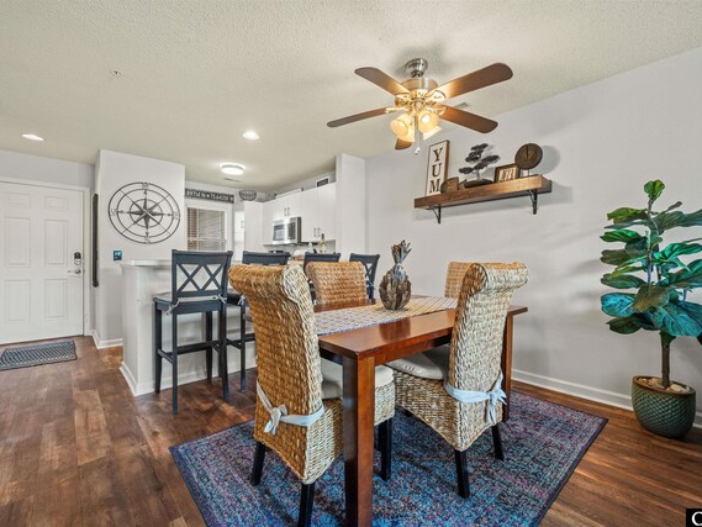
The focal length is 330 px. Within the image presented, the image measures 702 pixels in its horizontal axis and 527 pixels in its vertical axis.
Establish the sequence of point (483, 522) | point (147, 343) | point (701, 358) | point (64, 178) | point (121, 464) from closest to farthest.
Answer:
point (483, 522) → point (121, 464) → point (701, 358) → point (147, 343) → point (64, 178)

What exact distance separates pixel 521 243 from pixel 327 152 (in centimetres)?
245

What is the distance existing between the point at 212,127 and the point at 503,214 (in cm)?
293

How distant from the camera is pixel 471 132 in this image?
321cm

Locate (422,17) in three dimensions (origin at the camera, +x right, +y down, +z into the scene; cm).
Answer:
(39, -134, 179)

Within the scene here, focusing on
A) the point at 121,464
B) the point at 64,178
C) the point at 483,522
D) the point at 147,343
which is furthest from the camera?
the point at 64,178

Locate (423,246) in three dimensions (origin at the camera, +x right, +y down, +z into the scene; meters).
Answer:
(0.81, -0.19, 3.64)

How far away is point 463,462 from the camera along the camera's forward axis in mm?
1437

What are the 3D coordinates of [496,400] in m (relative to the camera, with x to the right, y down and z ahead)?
(0.68, 0.63, 1.52)

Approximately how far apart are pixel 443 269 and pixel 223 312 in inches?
85.8

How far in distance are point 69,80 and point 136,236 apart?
2200 mm

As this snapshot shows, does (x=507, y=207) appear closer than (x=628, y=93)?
No

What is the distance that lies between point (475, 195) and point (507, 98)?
81 cm

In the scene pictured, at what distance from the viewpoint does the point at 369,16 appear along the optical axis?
1.79 m

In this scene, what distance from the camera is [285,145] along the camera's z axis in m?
3.78

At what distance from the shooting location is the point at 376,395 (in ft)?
4.53

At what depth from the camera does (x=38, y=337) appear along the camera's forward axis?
13.9ft

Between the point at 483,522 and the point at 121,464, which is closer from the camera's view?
the point at 483,522

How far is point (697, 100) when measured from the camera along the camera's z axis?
2082mm

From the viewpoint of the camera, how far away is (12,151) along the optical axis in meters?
4.02

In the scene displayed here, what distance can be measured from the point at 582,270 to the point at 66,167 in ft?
19.8

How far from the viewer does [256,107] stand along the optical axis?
9.42 ft

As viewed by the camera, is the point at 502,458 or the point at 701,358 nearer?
the point at 502,458
